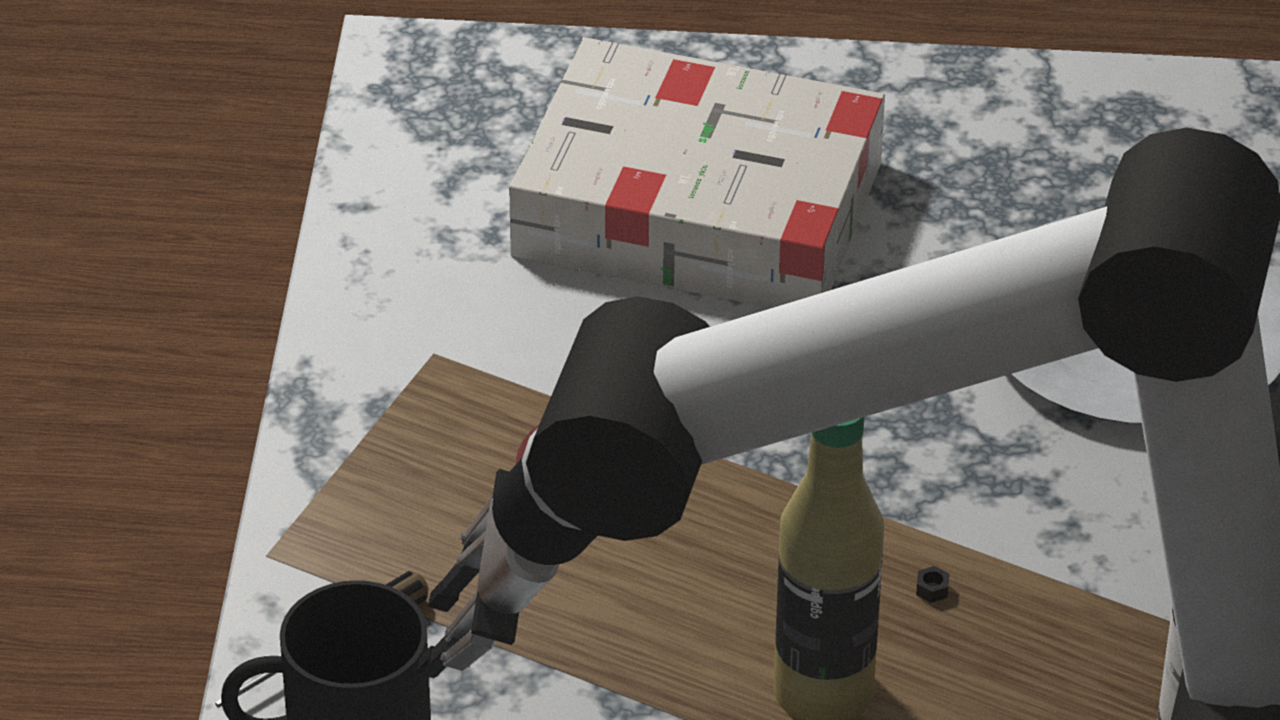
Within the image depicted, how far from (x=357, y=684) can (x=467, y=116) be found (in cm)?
62.5

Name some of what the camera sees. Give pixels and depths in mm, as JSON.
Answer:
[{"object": "box", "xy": [697, 175], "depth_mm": 2685}, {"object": "mug", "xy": [343, 655], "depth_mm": 2409}]

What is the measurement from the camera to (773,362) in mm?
2000

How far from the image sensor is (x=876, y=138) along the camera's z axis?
2.751 metres

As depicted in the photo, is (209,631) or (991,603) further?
(209,631)

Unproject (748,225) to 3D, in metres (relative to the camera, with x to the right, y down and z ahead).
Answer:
(0.071, -0.087, 2.648)

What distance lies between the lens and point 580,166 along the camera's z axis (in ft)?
8.828

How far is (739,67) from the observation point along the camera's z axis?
9.083 ft

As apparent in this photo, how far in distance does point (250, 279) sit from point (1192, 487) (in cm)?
202.9

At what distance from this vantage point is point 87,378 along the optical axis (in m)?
3.838

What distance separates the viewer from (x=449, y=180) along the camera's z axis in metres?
2.775

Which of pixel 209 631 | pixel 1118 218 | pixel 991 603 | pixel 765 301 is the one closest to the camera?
pixel 1118 218

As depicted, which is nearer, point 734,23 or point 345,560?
point 345,560

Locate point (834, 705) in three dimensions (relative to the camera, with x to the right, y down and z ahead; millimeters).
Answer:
(115, 203, 2397)

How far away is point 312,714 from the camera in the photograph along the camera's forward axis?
233.5 cm

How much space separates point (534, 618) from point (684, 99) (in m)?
0.439

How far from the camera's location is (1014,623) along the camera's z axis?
247.1 centimetres

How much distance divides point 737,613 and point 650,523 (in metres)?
0.449
